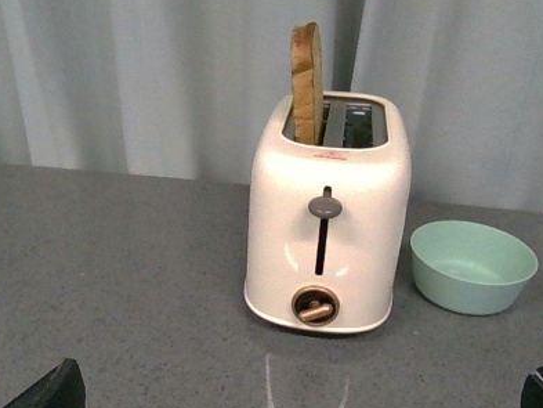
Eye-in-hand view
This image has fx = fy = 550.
To grab the cream two-slot toaster at column 328, row 202, do I steer left or right?
Right.

How far past the fingertips, in the pointing direction, is the cream two-slot toaster at column 328, row 202? In centimeters, please. Round it.
Approximately 28 centimetres.

